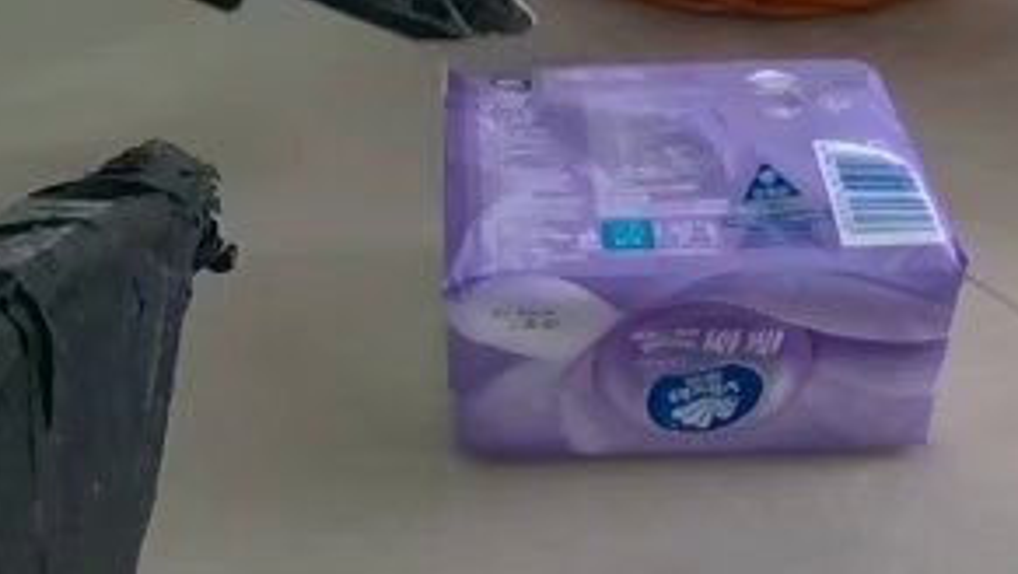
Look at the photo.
The purple-and-white tissue pack measures 11.5 cm across.
The camera sees the purple-and-white tissue pack at a depth of 30.8 cm.
